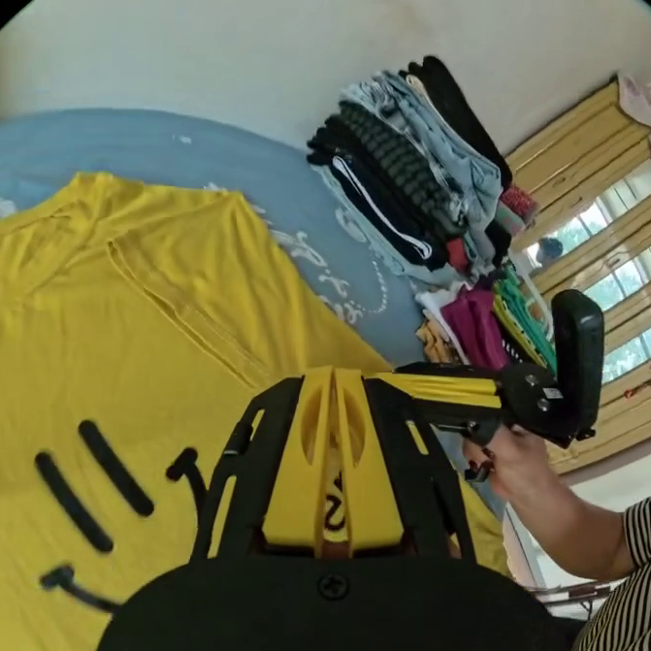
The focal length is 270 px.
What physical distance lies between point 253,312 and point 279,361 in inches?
2.28

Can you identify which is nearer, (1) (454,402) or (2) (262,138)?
(1) (454,402)

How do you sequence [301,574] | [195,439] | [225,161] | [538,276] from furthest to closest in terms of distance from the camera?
[538,276] → [225,161] → [195,439] → [301,574]

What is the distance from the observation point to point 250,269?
0.309 metres

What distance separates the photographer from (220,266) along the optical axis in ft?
0.932

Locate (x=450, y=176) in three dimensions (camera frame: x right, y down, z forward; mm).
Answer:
(242, -309, 479)

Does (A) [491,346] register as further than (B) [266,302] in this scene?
Yes

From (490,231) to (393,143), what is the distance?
2.298 feet

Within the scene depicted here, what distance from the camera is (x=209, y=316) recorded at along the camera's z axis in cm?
24.4

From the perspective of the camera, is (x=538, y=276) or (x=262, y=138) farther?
(x=538, y=276)

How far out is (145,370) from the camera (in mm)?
183

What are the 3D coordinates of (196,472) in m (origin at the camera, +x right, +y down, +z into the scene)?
(-0.094, 0.101, 0.163)

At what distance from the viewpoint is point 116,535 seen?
107mm

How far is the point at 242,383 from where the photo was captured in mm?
228

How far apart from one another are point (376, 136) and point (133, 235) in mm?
543

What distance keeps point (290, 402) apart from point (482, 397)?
131 mm

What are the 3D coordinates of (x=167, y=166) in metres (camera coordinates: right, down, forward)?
(-0.225, -0.239, 0.329)

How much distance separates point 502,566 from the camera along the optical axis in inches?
10.08

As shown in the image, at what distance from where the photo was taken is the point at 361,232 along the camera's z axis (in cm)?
60.4

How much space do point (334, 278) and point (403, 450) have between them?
1.202ft

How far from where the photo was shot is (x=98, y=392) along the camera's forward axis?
152mm

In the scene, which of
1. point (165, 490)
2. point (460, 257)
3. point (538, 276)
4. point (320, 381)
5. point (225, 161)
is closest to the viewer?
point (320, 381)

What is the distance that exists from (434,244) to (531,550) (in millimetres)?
2410
